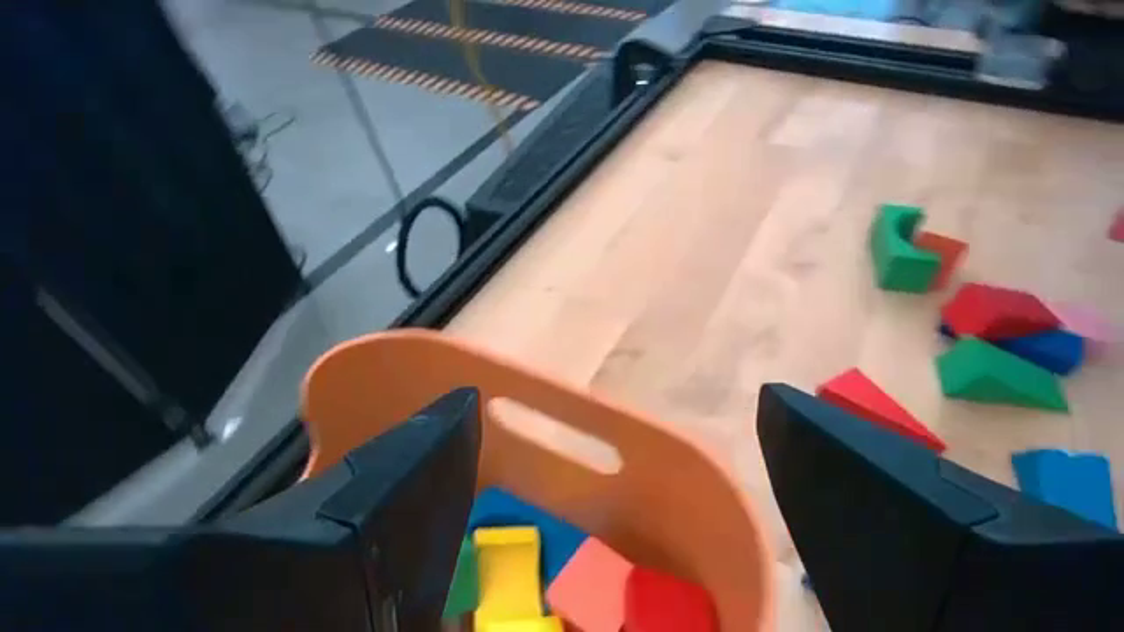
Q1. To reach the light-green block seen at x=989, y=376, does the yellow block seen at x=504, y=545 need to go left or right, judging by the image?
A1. Right.

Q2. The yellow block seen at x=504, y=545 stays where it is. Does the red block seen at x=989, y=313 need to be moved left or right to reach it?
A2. Left.

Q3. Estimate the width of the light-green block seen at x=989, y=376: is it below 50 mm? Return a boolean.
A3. True

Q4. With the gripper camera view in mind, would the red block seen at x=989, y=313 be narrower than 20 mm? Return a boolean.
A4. False

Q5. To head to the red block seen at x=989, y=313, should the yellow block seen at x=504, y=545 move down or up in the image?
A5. Up.

